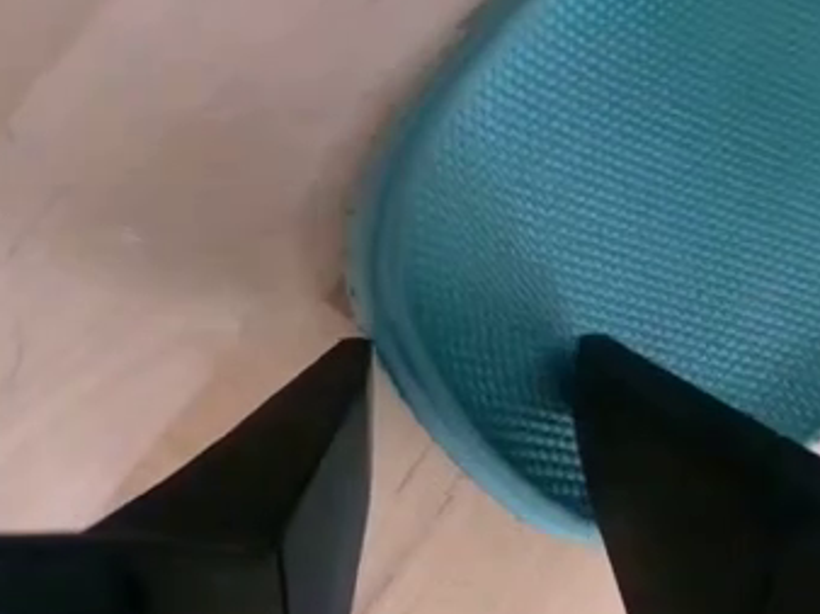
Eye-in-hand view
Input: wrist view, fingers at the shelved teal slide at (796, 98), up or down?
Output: up
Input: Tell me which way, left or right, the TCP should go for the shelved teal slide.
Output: right
